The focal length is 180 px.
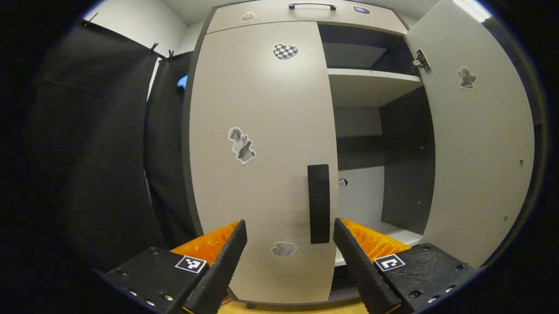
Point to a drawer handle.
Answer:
(312, 5)

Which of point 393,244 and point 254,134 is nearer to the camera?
point 393,244

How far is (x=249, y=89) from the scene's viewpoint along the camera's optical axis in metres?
0.12

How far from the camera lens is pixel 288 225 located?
0.409 ft

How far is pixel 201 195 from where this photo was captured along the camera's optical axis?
0.420ft

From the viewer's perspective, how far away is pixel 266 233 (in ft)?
0.41

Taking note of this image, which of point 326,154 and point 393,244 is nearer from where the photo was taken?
point 393,244

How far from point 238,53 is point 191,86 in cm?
5.1

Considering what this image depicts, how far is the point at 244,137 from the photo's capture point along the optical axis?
0.12m

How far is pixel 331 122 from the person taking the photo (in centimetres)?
11.8

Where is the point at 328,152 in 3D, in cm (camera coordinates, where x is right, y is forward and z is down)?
(3.4, 11.9, -0.3)

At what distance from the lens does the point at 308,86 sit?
118 mm

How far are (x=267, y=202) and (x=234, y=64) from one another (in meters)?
0.13

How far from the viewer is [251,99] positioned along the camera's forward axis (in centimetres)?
12.2

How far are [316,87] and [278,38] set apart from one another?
0.07 metres

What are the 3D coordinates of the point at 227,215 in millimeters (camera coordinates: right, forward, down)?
(-42, 127, 53)

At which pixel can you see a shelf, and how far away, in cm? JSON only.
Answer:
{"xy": [368, 80], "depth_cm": 12.8}

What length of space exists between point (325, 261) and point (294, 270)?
3.1 centimetres
